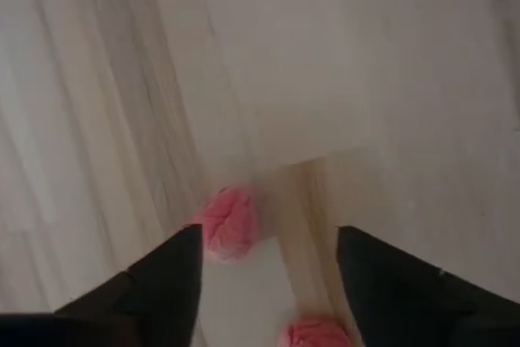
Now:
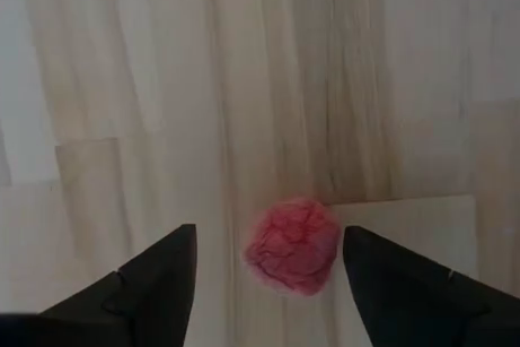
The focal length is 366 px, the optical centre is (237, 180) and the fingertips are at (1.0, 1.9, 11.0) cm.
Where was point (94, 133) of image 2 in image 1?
[8, 230]
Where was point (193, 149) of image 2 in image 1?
[81, 231]
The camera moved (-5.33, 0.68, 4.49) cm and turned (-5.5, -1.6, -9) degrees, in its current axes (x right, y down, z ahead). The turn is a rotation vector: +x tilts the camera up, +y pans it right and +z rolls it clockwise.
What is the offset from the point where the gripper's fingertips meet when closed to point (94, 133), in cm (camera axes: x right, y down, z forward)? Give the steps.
Same point in image 1: (8, 230)
Lens distortion: small
Corrected for the turn = (8, 230) rotated by (5.5, 1.6, 9) degrees = (21, 159)
Disparity in x = 21 − 94 = -73 px
Pixels from centre = 21 − 237 = -216 px
Depth = (focal length × move right − pixels from centre × move ahead) / disparity = (366 × (-5.33) − (-216) × 4.49) / (-73) = (-1950.78 − (-969.84)) / (-73) = -980.94 / (-73) = 13.4 cm
Right of the camera = (x − centre x) × depth / focal length = (94 − 237) × 13.4 / 366 = -5.2 cm
Down from the camera = (y − centre y) × depth / focal length = (133 − 180) × 13.4 / 366 = -1.7 cm
From the fingertips = (right, down, depth) − fingertips = (-5.2, -1.7, 13.4) − (1.0, 1.9, 11.0) = (-6.2, -3.6, 2.4) cm
If I closed now, would that point be between the fingertips? no
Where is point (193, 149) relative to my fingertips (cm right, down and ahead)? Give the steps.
Same point in image 1: (81, 231)
Lens distortion: small
Corrected for the turn = (81, 231) rotated by (5.5, 1.6, 9) degrees = (91, 172)
Disparity in x = 91 − 193 = -102 px
Pixels from centre = 91 − 237 = -146 px
Depth = (focal length × move right − pixels from centre × move ahead) / disparity = (366 × (-5.33) − (-146) × 4.49) / (-102) = (-1950.78 − (-655.54)) / (-102) = -1295.24 / (-102) = 12.7 cm
Right of the camera = (x − centre x) × depth / focal length = (193 − 237) × 12.7 / 366 = -1.5 cm
Down from the camera = (y − centre y) × depth / focal length = (149 − 180) × 12.7 / 366 = -1.1 cm
From the fingertips = (right, down, depth) − fingertips = (-1.5, -1.1, 12.7) − (1.0, 1.9, 11.0) = (-2.5, -3.0, 1.7) cm
If I closed now, would that point be between the fingertips? no
